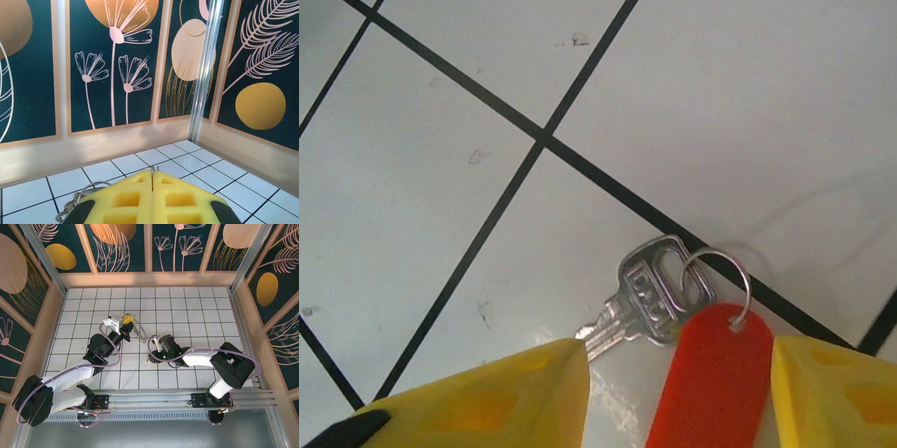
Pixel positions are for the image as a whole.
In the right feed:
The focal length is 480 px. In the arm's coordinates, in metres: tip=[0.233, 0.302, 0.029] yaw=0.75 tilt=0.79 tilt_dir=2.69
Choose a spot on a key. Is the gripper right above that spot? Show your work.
Key: at (647, 303)
Spot straight below the gripper: (704, 354)
Offset right in the picture ≈ -0.015 m
Offset up in the picture ≈ 0.011 m
Picture right, in the arm's axes = (cos(yaw), sin(yaw)) = (cos(0.75), sin(0.75)) = (0.732, 0.682)
Picture up, in the arm's axes = (-sin(yaw), cos(yaw)) = (-0.682, 0.732)
Move = offset right · picture right + offset up · picture up = -0.015 · (0.732, 0.682) + 0.011 · (-0.682, 0.732) = (-0.018, -0.002) m
Target = tip + move = (0.233, 0.302) + (-0.018, -0.002) = (0.215, 0.300) m
Distance to move = √((-0.018)² + (-0.002)²) = 0.018 m
Lined up (within 0.02 m)? 0.018 < 0.02, so yes
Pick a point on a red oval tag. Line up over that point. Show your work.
Red oval tag: at (706, 385)
Spot straight below the gripper: (704, 354)
Offset right in the picture ≈ 0.000 m
Offset up in the picture ≈ -0.007 m
Picture right, in the arm's axes = (cos(yaw), sin(yaw)) = (cos(0.75), sin(0.75)) = (0.732, 0.682)
Picture up, in the arm's axes = (-sin(yaw), cos(yaw)) = (-0.682, 0.732)
Move = offset right · picture right + offset up · picture up = 0.000 · (0.732, 0.682) + (-0.007) · (-0.682, 0.732) = (0.005, -0.005) m
Target = tip + move = (0.233, 0.302) + (0.005, -0.005) = (0.238, 0.297) m
Distance to move = √(0.005² + (-0.005)²) = 0.007 m
Lined up already (within 0.02 m)? 0.007 < 0.02, so yes
